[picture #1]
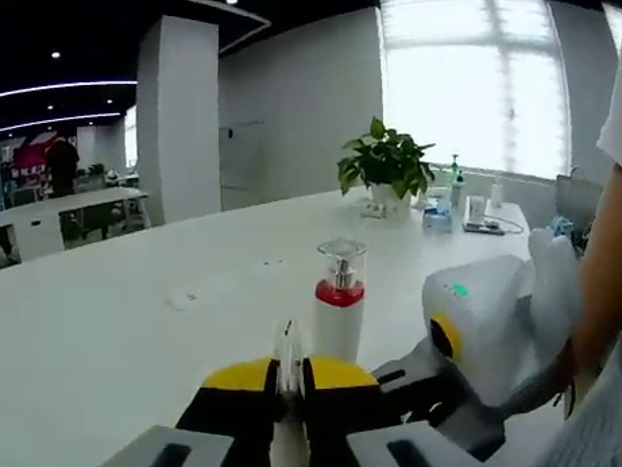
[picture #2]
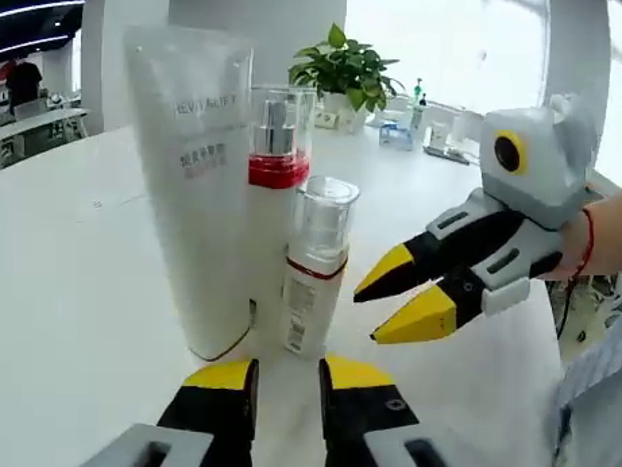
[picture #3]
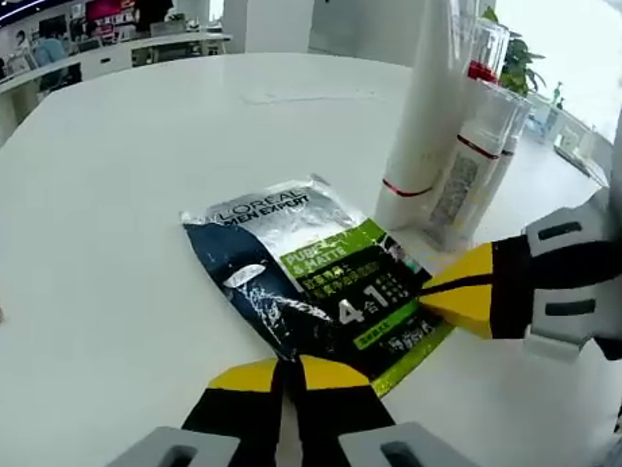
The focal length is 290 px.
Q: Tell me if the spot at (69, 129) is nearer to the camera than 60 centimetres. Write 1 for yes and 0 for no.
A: 1
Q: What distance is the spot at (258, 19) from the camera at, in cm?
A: roughly 198.2 centimetres
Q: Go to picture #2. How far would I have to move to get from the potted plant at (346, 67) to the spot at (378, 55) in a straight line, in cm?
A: roughly 13.7 centimetres
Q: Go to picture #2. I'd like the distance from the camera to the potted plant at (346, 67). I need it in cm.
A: roughly 84.5 centimetres
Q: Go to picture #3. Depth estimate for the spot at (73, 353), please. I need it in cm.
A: roughly 9.4 centimetres
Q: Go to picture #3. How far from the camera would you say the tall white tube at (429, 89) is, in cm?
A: roughly 14.0 centimetres
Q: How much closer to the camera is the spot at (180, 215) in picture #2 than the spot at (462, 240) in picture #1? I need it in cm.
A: 68.7 centimetres
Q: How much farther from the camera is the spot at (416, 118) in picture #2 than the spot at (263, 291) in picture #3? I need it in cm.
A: 89.9 centimetres
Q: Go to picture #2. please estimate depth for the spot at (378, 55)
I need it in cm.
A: roughly 84.5 centimetres
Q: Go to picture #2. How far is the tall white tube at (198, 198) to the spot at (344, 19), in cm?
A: roughly 257.4 centimetres
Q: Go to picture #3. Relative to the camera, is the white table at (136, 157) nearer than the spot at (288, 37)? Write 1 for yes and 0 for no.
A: 1
